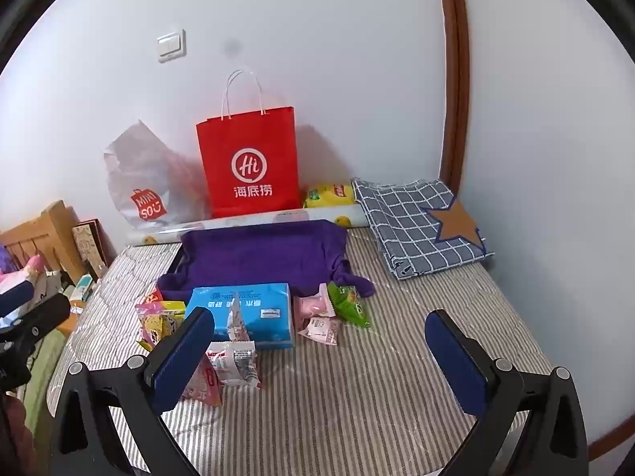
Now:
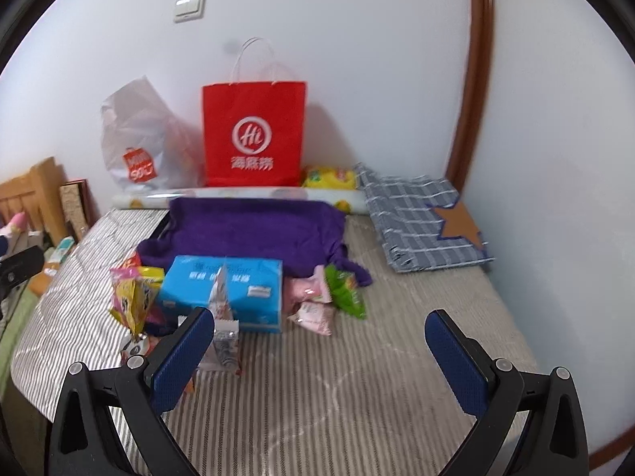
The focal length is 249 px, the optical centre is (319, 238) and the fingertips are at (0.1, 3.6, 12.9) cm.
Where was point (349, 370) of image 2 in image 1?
[357, 375]
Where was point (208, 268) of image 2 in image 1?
[223, 297]
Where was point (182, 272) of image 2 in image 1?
[201, 302]
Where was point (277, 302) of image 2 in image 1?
[287, 321]
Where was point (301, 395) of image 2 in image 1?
[315, 400]
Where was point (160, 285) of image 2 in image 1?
[182, 315]
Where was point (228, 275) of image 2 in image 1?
[242, 302]
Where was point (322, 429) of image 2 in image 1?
[336, 429]
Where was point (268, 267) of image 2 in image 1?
[276, 290]
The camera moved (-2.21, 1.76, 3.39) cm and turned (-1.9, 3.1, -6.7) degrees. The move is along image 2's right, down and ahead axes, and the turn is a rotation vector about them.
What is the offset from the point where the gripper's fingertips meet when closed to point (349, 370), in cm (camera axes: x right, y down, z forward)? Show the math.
Same point in image 1: (357, 375)
Lens distortion: significant, but it mostly cancels in the depth
Corrected for the turn = (357, 375) rotated by (1.9, -3.1, 6.7) degrees = (327, 366)
Shift in x = 327 - 349 = -22 px
Pixels from centre = 327 - 319 = 8 px
Depth = (focal length · move right - pixels from centre · move ahead) / shift = (249 · (-2.21) - 8 · 3.39) / (-22) = (-550.29 - 27.12) / (-22) = -577.41 / (-22) = 26.2 cm
Right of the camera ≈ 3.5 cm
Down from the camera ≈ 15.5 cm
From the fingertips = (right, down, depth) - fingertips = (3.5, 15.5, 26.2) - (0.1, 3.6, 12.9) = (3.4, 11.9, 13.3) cm
Between the fingers? no
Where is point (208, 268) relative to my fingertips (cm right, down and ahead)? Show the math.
Same point in image 1: (223, 297)
Lens distortion: small
Corrected for the turn = (223, 297) rotated by (1.9, -3.1, 6.7) degrees = (202, 277)
Shift in y = 277 - 268 = 9 px, too small to triangulate
Depth by eye ≈ 29.4 cm
Right of the camera ≈ -14.2 cm
Down from the camera ≈ 3.8 cm
From the fingertips = (right, down, depth) - fingertips = (-14.2, 3.8, 29.4) - (0.1, 3.6, 12.9) = (-14.3, 0.2, 16.5) cm
Between the fingers? no
